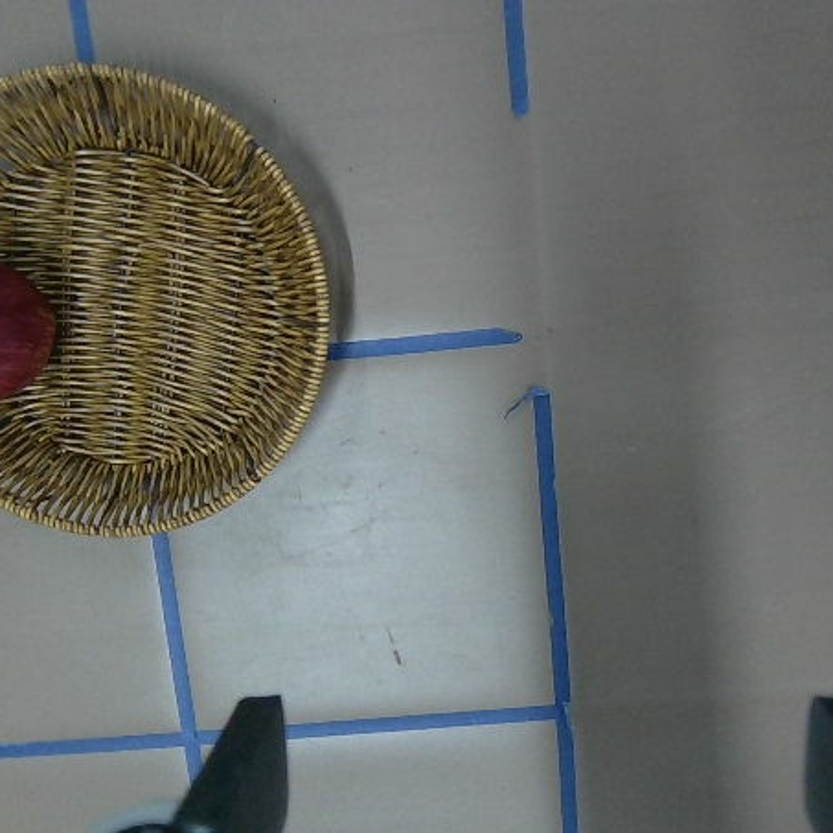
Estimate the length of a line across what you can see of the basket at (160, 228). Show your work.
Real size ≈ 25.2 cm
Opposite edges: (99, 65), (99, 534)
Apparent size = 534 - 65 = 469 px
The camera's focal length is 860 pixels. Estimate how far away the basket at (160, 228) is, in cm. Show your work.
Distance = focal length × real size / apparent size = 860 × 25.2 / 469 = 46.2 cm
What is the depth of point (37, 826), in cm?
56.9
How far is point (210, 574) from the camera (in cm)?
53.2
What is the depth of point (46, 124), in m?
0.462
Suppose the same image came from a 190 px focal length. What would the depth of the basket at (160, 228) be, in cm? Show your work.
Distance = focal length × real size / apparent size = 190 × 25.2 / 469 = 10.2 cm
